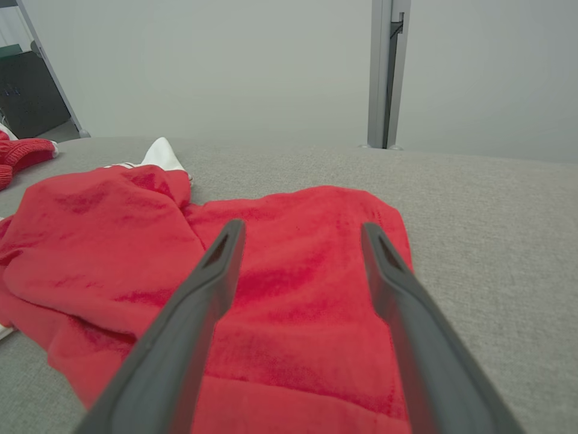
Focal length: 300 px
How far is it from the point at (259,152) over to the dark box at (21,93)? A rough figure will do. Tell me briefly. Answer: Around 207 centimeters, point to point.
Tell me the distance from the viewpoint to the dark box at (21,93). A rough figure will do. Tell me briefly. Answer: The camera is 169 centimeters from the dark box at (21,93).
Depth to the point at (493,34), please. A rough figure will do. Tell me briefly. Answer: 47 centimeters.
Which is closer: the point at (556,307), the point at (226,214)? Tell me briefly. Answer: The point at (556,307) is closest.
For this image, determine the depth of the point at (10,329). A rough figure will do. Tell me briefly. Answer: Roughly 20 centimeters.
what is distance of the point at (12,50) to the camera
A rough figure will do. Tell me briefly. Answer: The depth is 163 centimeters.
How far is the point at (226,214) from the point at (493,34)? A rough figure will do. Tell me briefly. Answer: About 54 centimeters, straight-line.
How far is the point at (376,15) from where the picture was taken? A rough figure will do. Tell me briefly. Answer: Roughly 52 centimeters.
